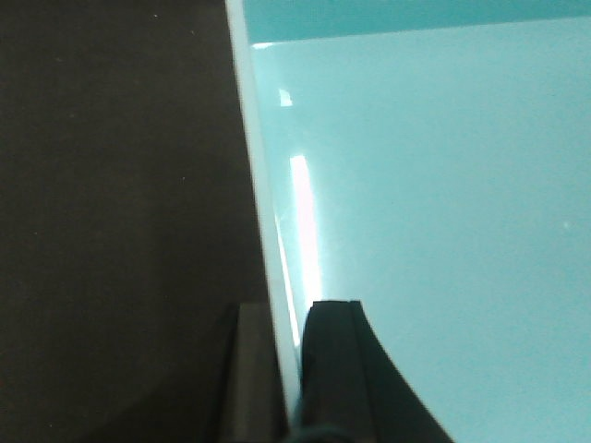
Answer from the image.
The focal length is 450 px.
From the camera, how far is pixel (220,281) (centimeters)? 47.2
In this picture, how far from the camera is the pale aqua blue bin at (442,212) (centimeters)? 20.8
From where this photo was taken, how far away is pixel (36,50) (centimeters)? 60.0
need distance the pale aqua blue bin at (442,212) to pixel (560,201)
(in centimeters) 6.2
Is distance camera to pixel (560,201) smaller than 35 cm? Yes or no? yes
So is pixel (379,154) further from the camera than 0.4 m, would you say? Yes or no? no
